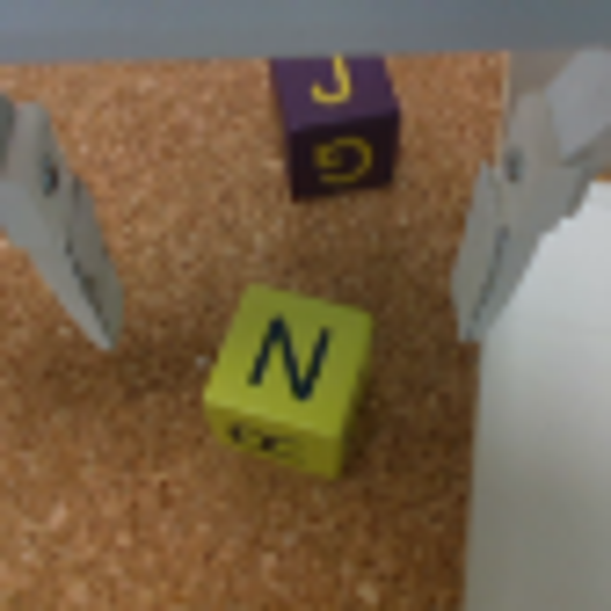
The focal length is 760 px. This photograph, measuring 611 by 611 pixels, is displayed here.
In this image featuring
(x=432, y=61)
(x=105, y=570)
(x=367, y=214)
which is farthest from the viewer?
(x=432, y=61)

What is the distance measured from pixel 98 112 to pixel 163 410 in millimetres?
121

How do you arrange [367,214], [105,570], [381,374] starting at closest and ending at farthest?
[105,570] < [381,374] < [367,214]

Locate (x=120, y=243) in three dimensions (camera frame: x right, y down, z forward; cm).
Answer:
(-6.2, -2.0, 24.8)

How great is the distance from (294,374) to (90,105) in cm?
15.0

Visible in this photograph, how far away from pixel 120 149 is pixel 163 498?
12.7cm

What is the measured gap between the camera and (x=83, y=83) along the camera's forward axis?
28.5 centimetres

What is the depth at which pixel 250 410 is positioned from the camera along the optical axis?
0.595 ft

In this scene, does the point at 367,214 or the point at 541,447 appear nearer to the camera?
the point at 541,447

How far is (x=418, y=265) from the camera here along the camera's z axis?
24.0 centimetres

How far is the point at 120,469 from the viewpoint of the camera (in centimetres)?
21.0

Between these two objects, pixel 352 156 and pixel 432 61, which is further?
pixel 432 61

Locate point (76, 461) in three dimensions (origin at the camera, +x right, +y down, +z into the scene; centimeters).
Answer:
(-6.5, 4.3, 21.1)

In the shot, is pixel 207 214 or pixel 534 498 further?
pixel 207 214

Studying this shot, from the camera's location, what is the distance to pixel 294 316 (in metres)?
0.193

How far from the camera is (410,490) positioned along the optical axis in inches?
8.05

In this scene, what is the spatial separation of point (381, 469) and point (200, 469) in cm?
5.0

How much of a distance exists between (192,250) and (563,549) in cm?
13.9

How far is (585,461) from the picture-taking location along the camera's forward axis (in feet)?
0.674

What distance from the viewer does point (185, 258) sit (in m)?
0.245

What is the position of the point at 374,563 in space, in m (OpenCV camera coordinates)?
(0.016, 0.065, 0.195)

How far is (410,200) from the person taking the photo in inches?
9.97
